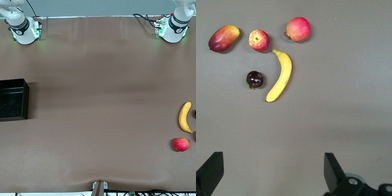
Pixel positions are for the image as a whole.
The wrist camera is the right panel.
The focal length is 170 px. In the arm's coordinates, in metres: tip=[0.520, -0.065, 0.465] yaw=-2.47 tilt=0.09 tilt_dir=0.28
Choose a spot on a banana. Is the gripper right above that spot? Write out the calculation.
Banana: at (281, 75)
Going straight down, the gripper lands at: (293, 106)
Error right in the picture ≈ -0.039 m
Error up in the picture ≈ 0.114 m
Picture right, in the arm's axes = (cos(yaw), sin(yaw)) = (cos(-2.47), sin(-2.47)) = (-0.783, -0.622)
Picture up, in the arm's axes = (-sin(yaw), cos(yaw)) = (0.622, -0.783)
Move = error right × picture right + error up × picture up = -0.039 × (-0.783, -0.622) + 0.114 × (0.622, -0.783) = (0.101, -0.065) m
Goal = tip + move = (0.520, -0.065) + (0.101, -0.065) = (0.621, -0.130) m
Length of the move = √(0.101² + (-0.065)²) = 0.120 m
Lined up (within 0.02 m)? 0.120 ≥ 0.02, so no
